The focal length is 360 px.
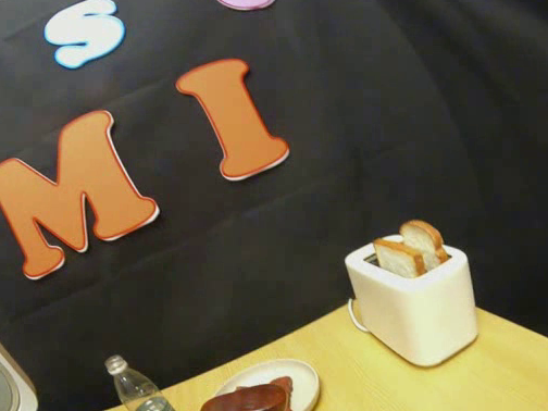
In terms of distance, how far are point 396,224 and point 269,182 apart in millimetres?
336

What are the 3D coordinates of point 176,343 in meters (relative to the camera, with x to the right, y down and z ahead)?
(-0.221, 0.356, 0.725)

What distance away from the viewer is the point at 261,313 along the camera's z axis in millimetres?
763

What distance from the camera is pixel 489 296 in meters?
0.854

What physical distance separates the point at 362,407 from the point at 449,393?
4.97 inches

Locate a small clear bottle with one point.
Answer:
[142, 398]

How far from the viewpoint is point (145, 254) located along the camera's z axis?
2.332ft

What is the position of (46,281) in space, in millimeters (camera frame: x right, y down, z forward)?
(-518, 179, 660)

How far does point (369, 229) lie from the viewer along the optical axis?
0.816 metres

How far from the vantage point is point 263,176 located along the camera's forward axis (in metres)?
0.765

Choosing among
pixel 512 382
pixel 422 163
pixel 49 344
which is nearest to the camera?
pixel 512 382

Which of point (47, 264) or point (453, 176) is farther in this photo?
point (453, 176)

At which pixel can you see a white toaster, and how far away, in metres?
[413, 303], 0.401 metres

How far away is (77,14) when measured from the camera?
2.189 feet

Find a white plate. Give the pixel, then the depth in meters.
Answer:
(262, 374), 0.562 meters

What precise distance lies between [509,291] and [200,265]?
2.740 feet

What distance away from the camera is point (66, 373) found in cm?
66.6

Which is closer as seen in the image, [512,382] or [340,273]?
[512,382]

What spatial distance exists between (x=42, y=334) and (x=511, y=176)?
120.8 cm

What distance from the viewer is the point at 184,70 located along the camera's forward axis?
0.726 metres
